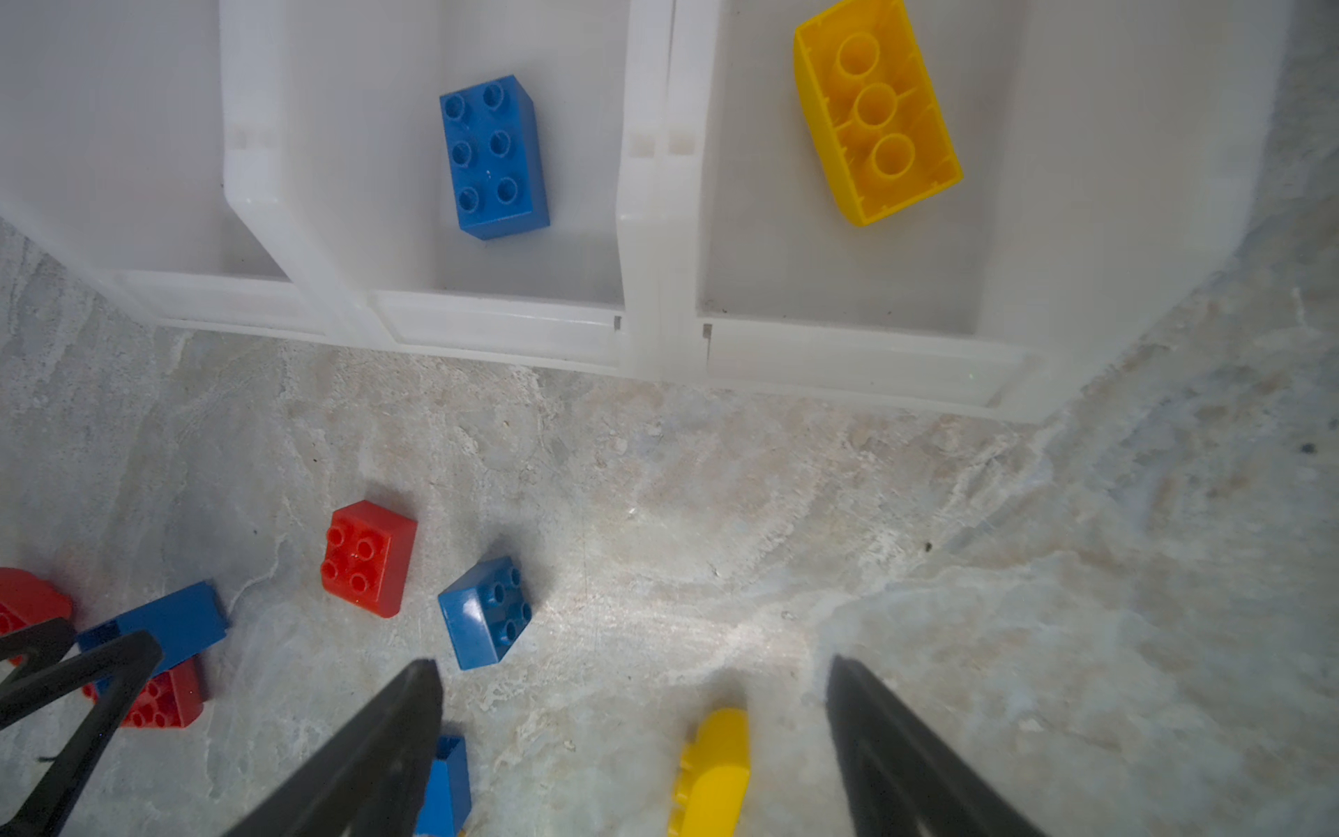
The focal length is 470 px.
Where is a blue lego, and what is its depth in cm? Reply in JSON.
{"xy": [485, 111], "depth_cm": 17.8}
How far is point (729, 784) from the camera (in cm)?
17.8
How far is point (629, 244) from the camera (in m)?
0.122
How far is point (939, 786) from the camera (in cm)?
6.1
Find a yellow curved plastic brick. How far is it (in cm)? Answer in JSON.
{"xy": [862, 79], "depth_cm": 15.1}
